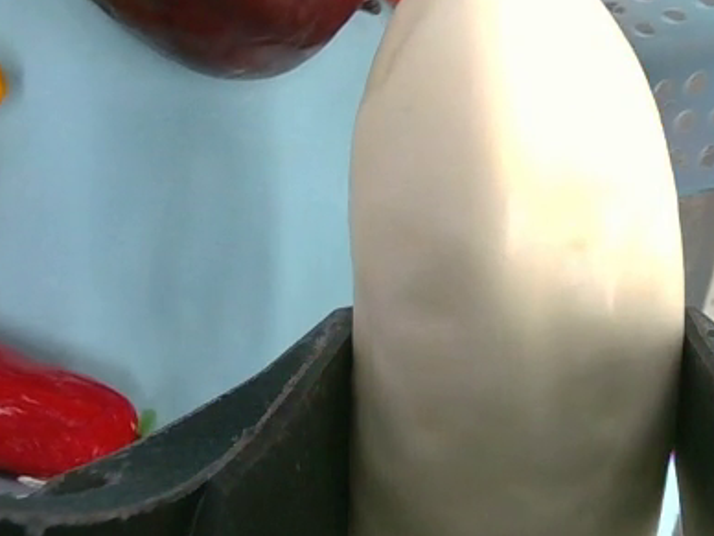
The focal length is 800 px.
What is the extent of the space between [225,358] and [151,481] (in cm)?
17.2

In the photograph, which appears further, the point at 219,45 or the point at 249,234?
the point at 249,234

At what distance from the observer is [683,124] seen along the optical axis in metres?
0.25

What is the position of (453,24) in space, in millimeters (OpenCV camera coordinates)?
(13, -33, 106)

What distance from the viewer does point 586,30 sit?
106mm

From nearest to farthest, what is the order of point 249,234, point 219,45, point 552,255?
point 552,255
point 219,45
point 249,234

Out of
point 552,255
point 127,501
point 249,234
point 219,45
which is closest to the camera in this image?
point 127,501

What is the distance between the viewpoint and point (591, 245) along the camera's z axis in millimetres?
101

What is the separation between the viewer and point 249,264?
0.832 feet

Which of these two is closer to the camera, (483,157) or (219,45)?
(483,157)

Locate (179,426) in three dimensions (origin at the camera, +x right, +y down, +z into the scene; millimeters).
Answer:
(-20, 18, 99)

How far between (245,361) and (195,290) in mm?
26

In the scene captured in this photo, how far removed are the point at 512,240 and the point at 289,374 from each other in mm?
36

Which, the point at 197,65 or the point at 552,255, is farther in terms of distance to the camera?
the point at 197,65

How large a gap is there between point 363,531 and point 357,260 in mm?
41

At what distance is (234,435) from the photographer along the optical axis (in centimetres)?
9.4

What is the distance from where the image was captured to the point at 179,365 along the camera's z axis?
24.7cm

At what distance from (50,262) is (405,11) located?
153 mm

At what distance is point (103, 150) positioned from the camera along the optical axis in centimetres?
24.0

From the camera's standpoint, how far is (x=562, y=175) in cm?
10.0

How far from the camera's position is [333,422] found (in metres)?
0.12

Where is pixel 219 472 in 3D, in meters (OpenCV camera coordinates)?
(-0.013, 0.020, 0.083)

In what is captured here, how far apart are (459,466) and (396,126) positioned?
0.05 metres
